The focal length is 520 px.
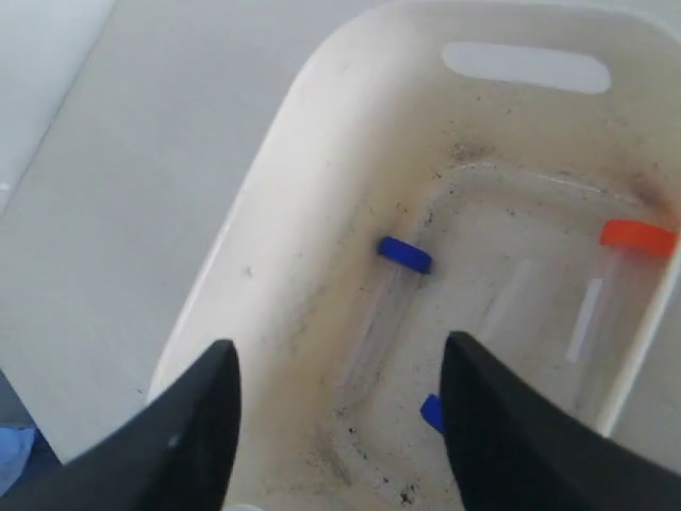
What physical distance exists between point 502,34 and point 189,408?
0.637 feet

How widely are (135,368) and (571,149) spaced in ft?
1.291

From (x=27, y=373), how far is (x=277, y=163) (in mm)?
459

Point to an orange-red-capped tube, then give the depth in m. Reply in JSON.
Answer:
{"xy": [637, 237], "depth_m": 0.269}

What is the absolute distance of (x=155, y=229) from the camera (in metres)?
0.514

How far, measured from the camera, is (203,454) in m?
0.091

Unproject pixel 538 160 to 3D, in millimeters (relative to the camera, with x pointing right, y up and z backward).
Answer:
(117, 43, -308)

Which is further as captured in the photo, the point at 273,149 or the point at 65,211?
the point at 65,211

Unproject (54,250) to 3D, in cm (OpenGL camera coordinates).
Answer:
(-32.3, -2.0, -60.1)

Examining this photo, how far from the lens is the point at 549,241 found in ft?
1.007

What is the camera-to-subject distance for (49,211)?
0.633 meters

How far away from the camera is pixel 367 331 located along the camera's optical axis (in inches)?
13.66

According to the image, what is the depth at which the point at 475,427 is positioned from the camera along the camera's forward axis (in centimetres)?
9.7

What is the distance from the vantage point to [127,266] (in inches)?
20.47

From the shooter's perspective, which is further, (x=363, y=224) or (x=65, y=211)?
(x=65, y=211)

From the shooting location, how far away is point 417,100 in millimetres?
288

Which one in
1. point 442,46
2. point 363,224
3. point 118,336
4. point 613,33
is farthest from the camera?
point 118,336

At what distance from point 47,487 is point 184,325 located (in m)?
0.186
